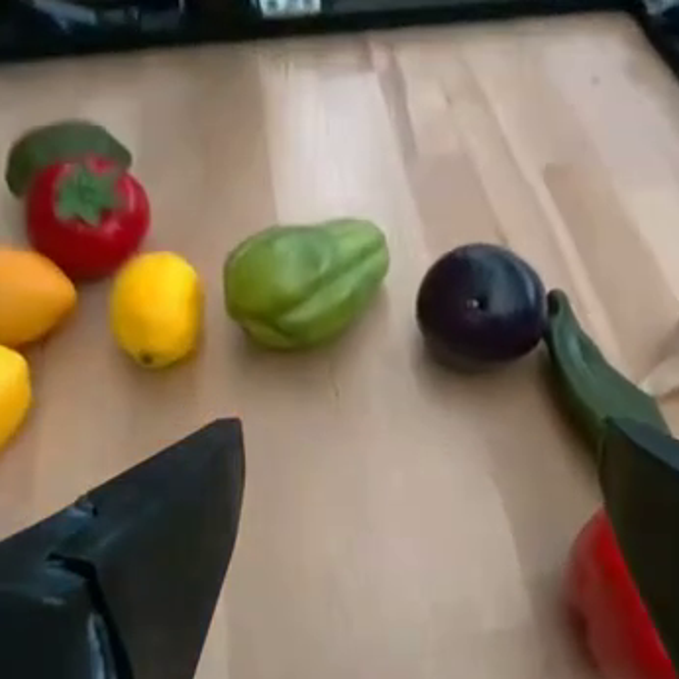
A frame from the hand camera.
A tray lid slides in from the camera's right side. Which is hidden first: the tomato near 85,197 or the dark fruit near 481,291? the dark fruit
To get farther from the tomato near 85,197, which way should the gripper slide sideways in the camera's view, right or left? right
